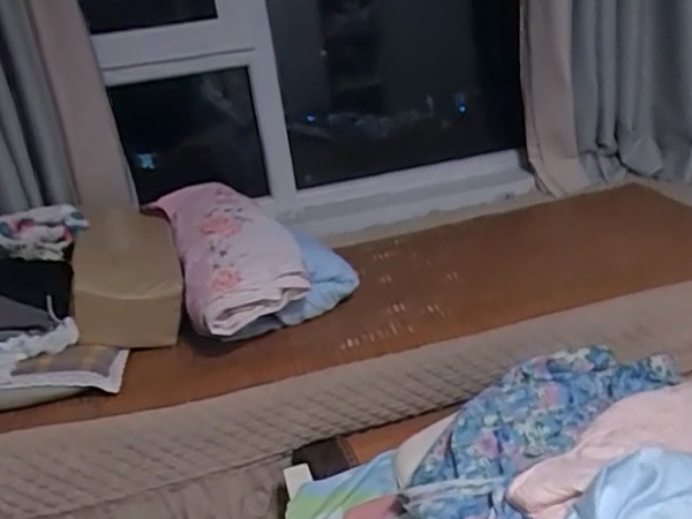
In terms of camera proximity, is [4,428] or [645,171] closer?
[4,428]

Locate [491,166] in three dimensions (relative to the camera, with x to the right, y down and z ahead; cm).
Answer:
(46.0, -29.2, 212.9)

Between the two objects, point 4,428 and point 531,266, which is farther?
point 531,266

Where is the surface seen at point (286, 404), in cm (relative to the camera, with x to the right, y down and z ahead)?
(-11.1, 27.1, 127.7)

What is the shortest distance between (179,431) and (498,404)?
591 millimetres

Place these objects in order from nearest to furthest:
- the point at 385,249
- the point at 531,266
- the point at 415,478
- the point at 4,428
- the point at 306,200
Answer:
the point at 415,478 < the point at 4,428 < the point at 531,266 < the point at 385,249 < the point at 306,200

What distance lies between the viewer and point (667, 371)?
57.25 inches

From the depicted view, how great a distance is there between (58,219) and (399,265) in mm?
777

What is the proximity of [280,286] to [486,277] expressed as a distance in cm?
50.8

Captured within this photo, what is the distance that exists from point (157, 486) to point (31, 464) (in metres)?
0.220

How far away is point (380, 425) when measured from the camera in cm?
136.4

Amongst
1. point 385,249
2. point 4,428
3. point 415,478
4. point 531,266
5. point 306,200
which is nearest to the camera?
point 415,478

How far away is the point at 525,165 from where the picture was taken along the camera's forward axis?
2.151 m

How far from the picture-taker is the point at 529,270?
1516 mm

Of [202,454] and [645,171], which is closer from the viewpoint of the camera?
[202,454]

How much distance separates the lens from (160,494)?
1290mm

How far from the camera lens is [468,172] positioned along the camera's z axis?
2085 mm

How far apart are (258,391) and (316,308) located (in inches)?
9.55

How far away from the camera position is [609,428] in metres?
1.028

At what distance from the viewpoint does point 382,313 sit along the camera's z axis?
4.811 ft

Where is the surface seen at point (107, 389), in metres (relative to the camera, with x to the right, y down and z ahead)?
(-0.436, 0.238, 1.263)

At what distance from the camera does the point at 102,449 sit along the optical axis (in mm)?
1234

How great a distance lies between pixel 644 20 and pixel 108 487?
5.785 feet
